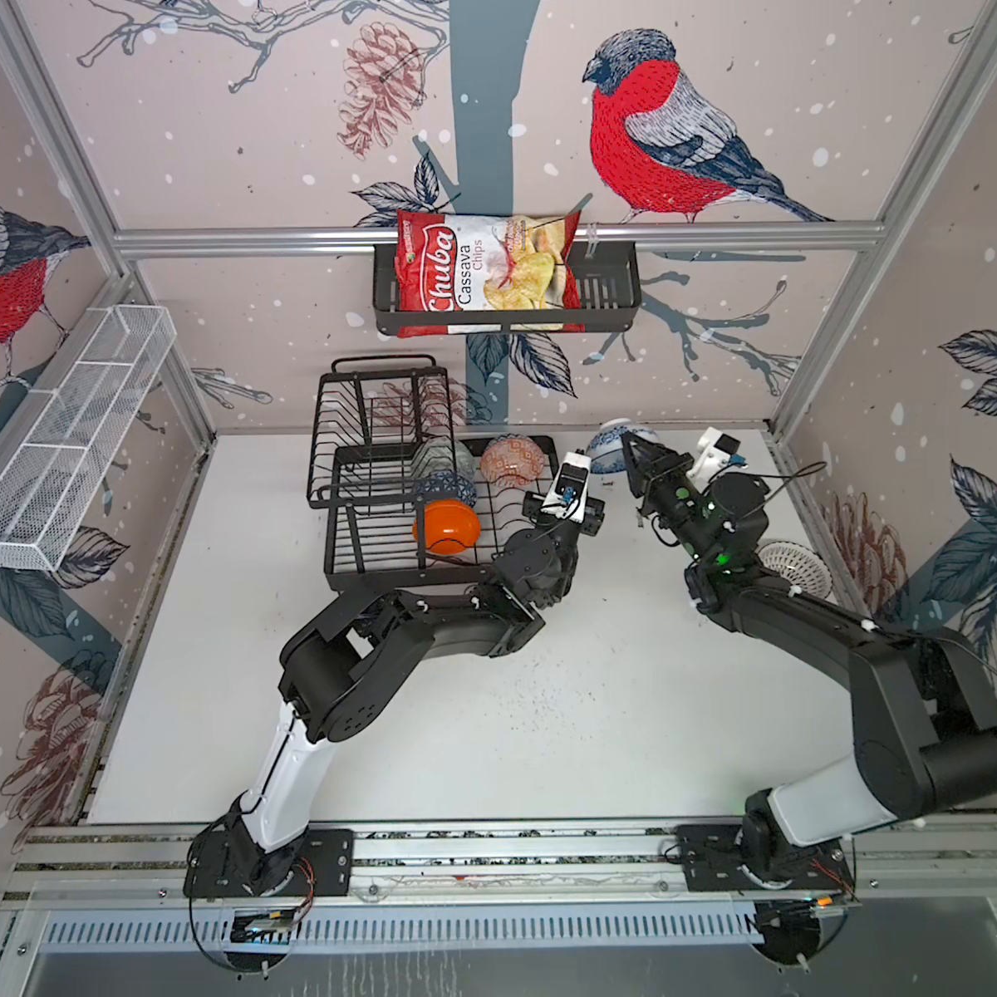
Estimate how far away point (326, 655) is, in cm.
53.9
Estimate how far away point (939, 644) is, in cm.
47.4
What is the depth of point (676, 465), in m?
0.750
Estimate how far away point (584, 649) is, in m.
0.933
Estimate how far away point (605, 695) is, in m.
0.890
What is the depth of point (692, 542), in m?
0.735
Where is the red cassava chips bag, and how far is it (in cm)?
(445, 262), 90.5 cm
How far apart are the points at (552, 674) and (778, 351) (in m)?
0.760
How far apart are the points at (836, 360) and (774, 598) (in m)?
0.725
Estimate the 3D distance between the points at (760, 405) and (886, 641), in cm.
85.1
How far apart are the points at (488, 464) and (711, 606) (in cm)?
53.4
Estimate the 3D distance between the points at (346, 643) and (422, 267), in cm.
59.4
